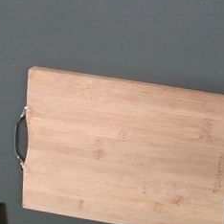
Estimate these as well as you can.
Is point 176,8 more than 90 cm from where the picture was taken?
no
